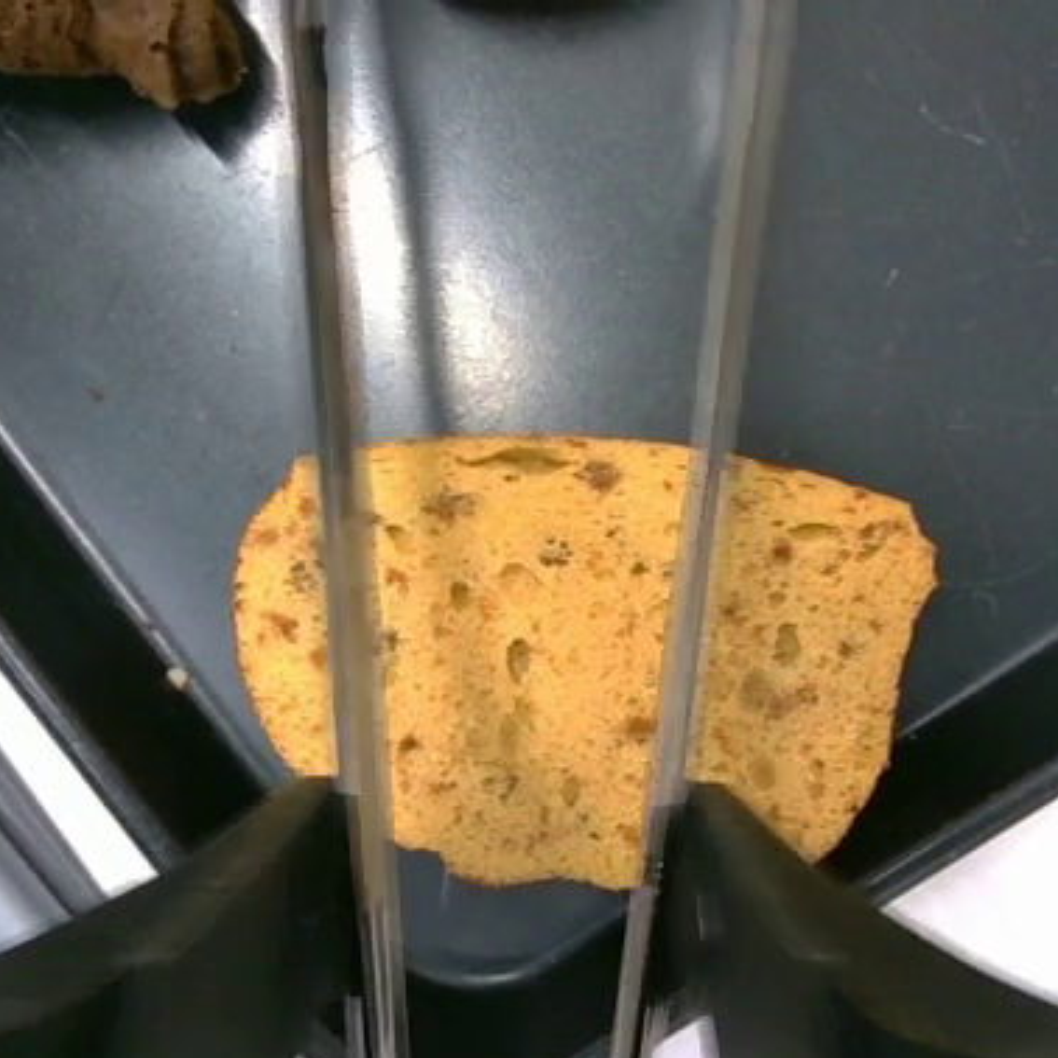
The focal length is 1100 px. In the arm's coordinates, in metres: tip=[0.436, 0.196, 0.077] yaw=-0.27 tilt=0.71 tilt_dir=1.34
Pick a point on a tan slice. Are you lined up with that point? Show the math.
Tan slice: at (519, 547)
Going straight down, the gripper lands at: (526, 746)
Gap right in the picture ~ -0.002 m
Gap up in the picture ~ 0.033 m
Picture right, in the arm's axes = (cos(yaw), sin(yaw)) = (cos(-0.27), sin(-0.27)) = (0.964, -0.267)
Picture up, in the arm's axes = (-sin(yaw), cos(yaw)) = (0.267, 0.964)
Move = gap right * picture right + gap up * picture up = -0.002 * (0.964, -0.267) + 0.033 * (0.267, 0.964) = (0.007, 0.032) m
Goal = tip + move = (0.436, 0.196) + (0.007, 0.032) = (0.443, 0.228) m
Distance to move = sqrt(0.007**2 + 0.032**2) = 0.033 m
Lined up (within 0.02 m)? 0.033 >= 0.02, so no
